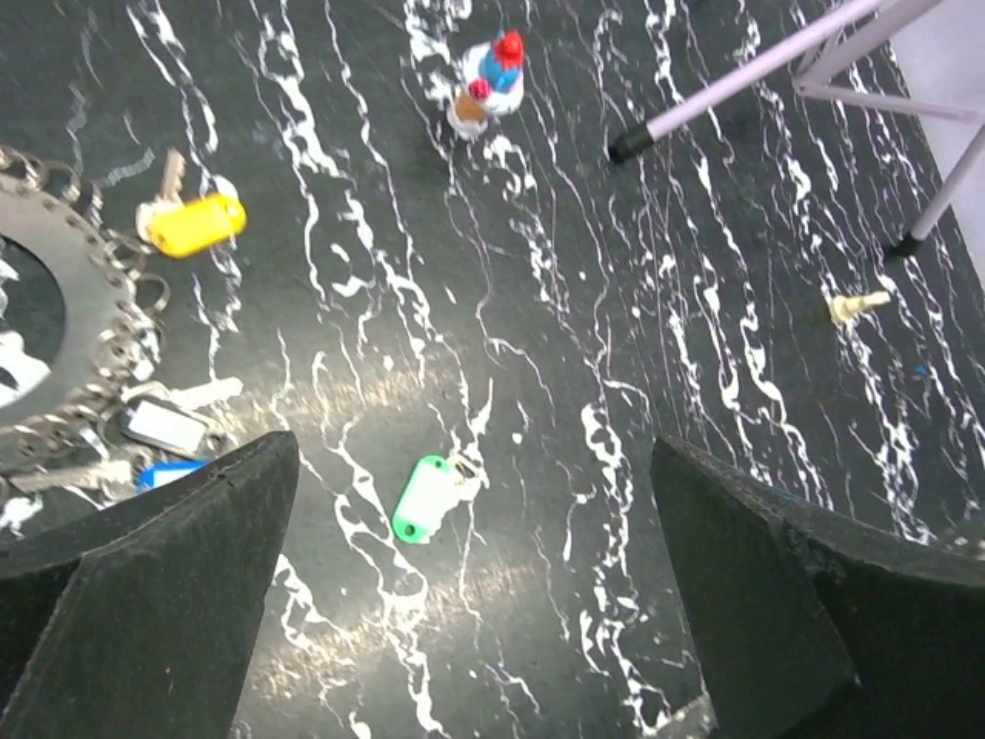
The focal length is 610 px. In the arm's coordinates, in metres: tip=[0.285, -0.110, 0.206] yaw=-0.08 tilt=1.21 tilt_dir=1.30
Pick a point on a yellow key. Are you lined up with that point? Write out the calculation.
Yellow key: at (182, 231)
Where the gripper would land, going straight down: (318, 501)
Gap right in the picture ≈ -0.080 m
Gap up in the picture ≈ 0.128 m
Picture right, in the arm's axes = (cos(yaw), sin(yaw)) = (cos(-0.08), sin(-0.08)) = (0.997, -0.080)
Picture up, in the arm's axes = (-sin(yaw), cos(yaw)) = (0.080, 0.997)
Move = gap right × picture right + gap up × picture up = -0.080 × (0.997, -0.080) + 0.128 × (0.080, 0.997) = (-0.070, 0.134) m
Target = tip + move = (0.285, -0.110) + (-0.070, 0.134) = (0.215, 0.024) m
Length of the move = √((-0.070)² + 0.134²) = 0.151 m
Lined up (within 0.02 m)? 0.151 ≥ 0.02, so no
